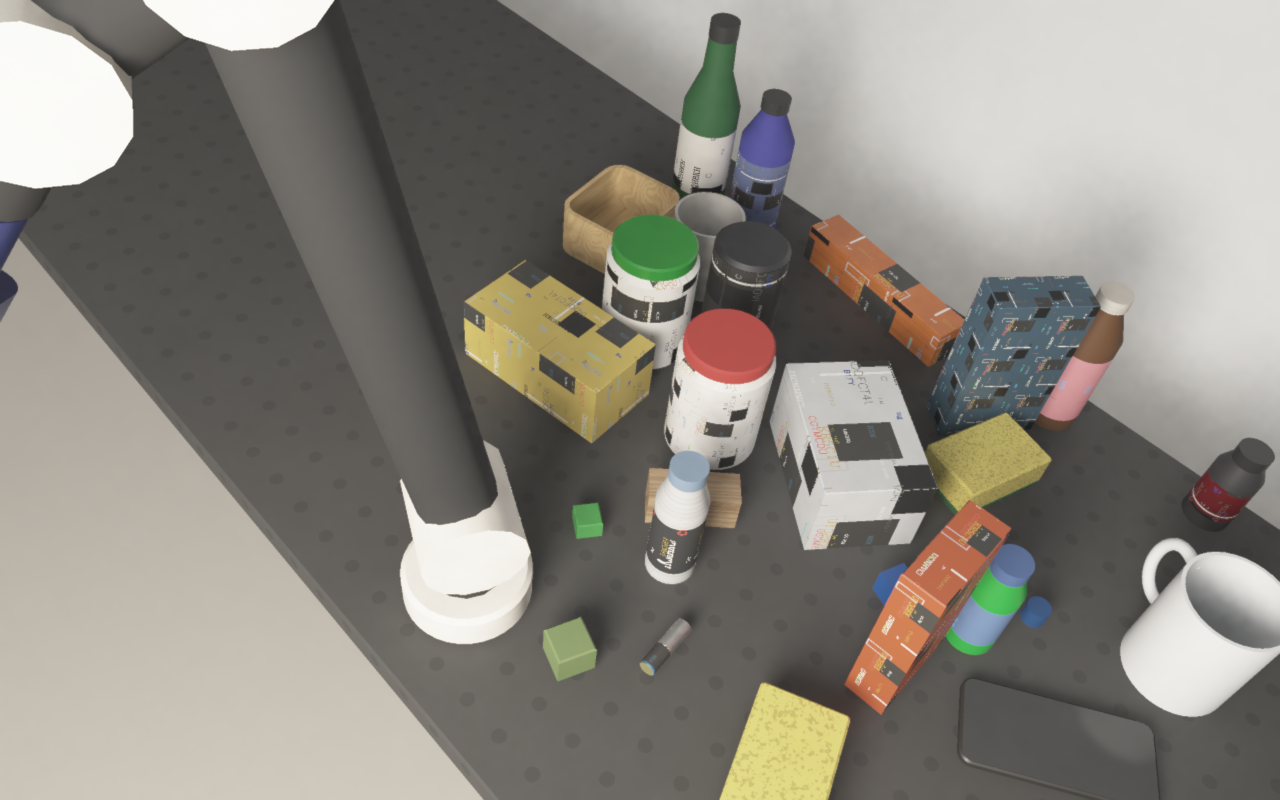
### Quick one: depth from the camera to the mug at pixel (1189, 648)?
79.2 cm

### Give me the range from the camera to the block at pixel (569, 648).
79.7 cm

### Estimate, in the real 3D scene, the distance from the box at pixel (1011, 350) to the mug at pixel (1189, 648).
28.0 cm

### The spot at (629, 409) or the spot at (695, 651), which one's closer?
the spot at (695, 651)

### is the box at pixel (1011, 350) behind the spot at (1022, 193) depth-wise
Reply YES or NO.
NO

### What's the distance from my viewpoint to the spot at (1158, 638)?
81.9 cm

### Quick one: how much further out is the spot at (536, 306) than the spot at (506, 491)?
20.7 cm

